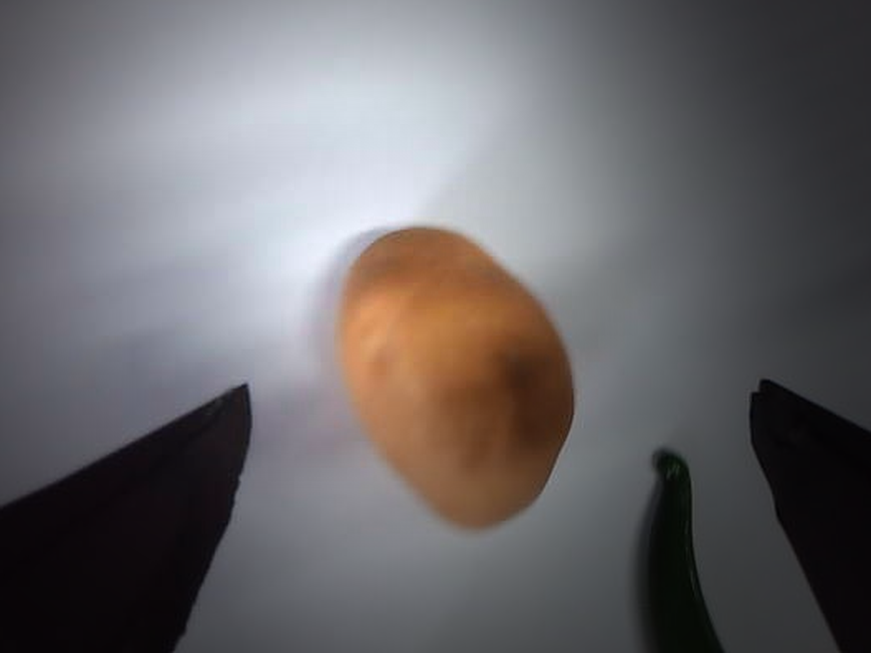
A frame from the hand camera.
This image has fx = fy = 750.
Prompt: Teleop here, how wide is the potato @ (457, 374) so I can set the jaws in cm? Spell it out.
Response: Nine centimetres

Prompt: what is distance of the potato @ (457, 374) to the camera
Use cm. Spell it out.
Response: Twenty centimetres

